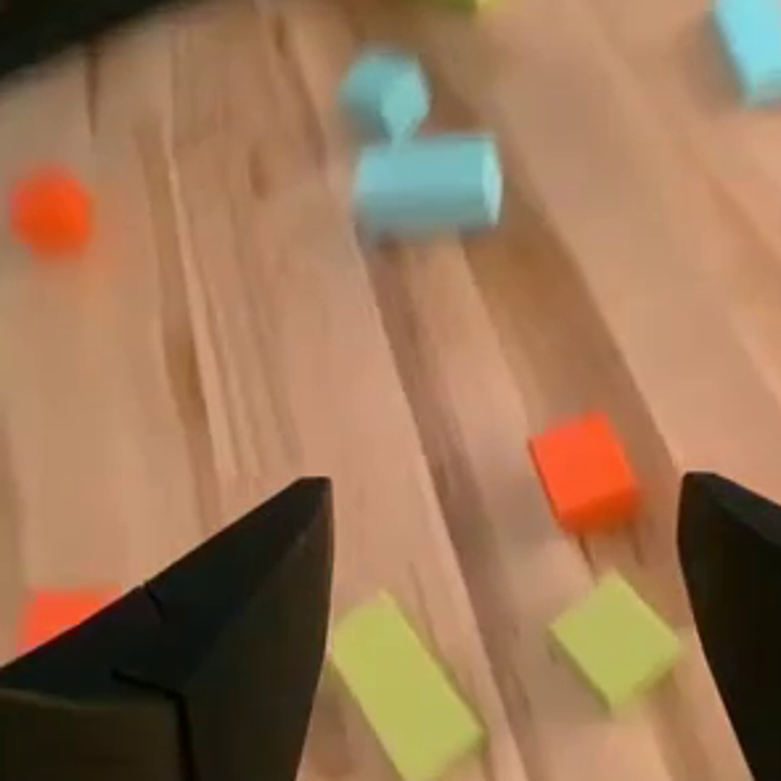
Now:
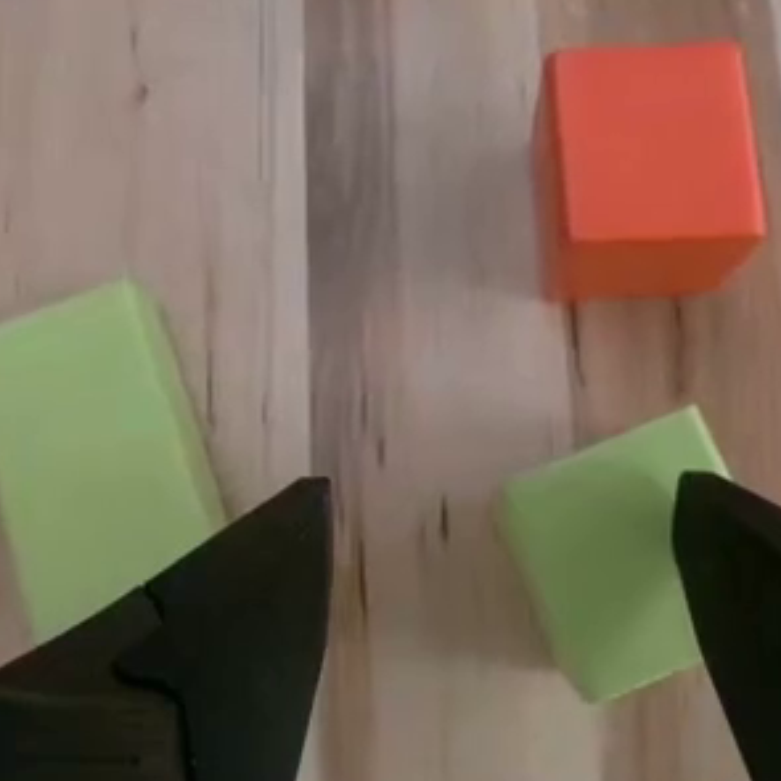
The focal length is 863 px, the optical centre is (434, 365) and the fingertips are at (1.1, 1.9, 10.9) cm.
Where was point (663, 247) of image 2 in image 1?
[598, 503]
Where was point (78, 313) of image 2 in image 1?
[370, 613]
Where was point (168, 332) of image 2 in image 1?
[407, 613]
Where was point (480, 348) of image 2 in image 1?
[543, 572]
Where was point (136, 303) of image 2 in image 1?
[394, 604]
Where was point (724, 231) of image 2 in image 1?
[619, 489]
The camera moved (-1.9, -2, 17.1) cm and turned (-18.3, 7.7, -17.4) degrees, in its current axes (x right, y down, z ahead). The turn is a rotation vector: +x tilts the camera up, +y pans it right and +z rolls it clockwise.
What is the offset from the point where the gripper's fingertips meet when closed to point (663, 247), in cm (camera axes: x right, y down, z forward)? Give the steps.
Match in image 1: (598, 503)
Lens distortion: small
Without the rotation = (598, 503) rotated by (18.3, -7.7, 17.4) degrees = (474, 253)
Shift in x = 474 - 663 = -189 px
Pixels from centre = 474 - 434 = 40 px
Depth = (focal length × move right - pixels from centre × move ahead) / shift = (863 × (-1.9) - 40 × 17.1) / (-189) = (-1639.7 - 684) / (-189) = -2323.7 / (-189) = 12.3 cm
Right of the camera = (x - centre x) × depth / focal length = (663 - 434) × 12.3 / 863 = 3.3 cm
Down from the camera = (y - centre y) × depth / focal length = (247 - 365) × 12.3 / 863 = -1.7 cm
Offset = (right, down, depth) - fingertips = (3.3, -1.7, 12.3) - (1.1, 1.9, 10.9) = (2.2, -3.6, 1.4) cm
Between the fingers? no
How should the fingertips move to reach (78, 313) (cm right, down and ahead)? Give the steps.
Match in image 1: (370, 613)
Lens distortion: small
Without the rotation = (370, 613) rotated by (18.3, -7.7, 17.4) degrees = (227, 289)
Shift in x = 227 - 78 = 149 px
Pixels from centre = 227 - 434 = -207 px
Depth = (focal length × move right - pixels from centre × move ahead) / shift = (863 × (-1.9) - (-207) × 17.1) / 149 = (-1639.7 - (-3539.7)) / 149 = 1900 / 149 = 12.8 cm
Right of the camera = (x - centre x) × depth / focal length = (78 - 434) × 12.8 / 863 = -5.3 cm
Down from the camera = (y - centre y) × depth / focal length = (313 - 365) × 12.8 / 863 = -0.8 cm
Offset = (right, down, depth) - fingertips = (-5.3, -0.8, 12.8) - (1.1, 1.9, 10.9) = (-6.4, -2.7, 1.9) cm
Between the fingers? no
